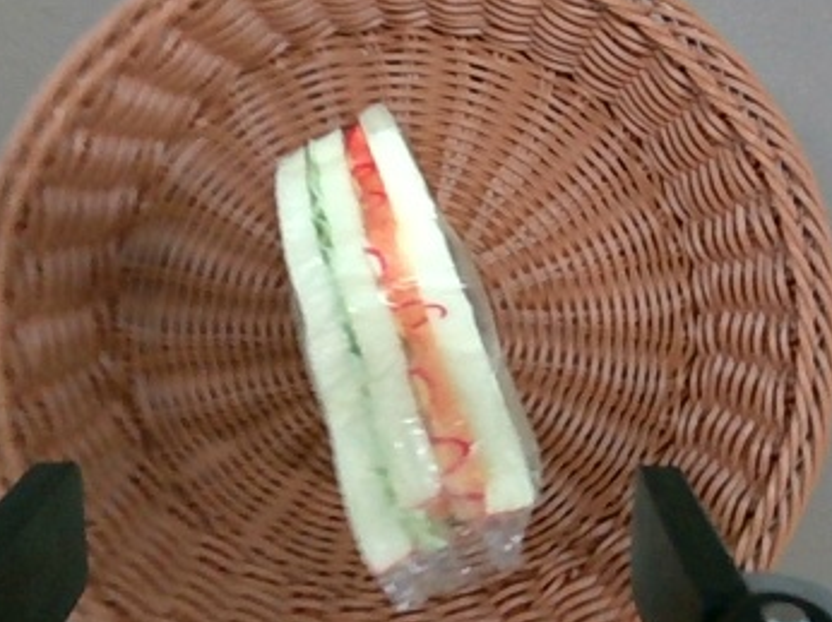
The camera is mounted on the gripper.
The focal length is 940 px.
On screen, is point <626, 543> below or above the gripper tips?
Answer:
below
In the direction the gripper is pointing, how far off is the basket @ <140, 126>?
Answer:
about 17.5 cm
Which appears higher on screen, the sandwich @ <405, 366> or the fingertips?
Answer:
the sandwich @ <405, 366>
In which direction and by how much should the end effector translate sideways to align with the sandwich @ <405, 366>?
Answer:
0.4 cm to the right
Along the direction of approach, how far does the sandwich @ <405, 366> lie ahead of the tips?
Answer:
about 9.5 cm
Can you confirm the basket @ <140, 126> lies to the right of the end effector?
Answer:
no
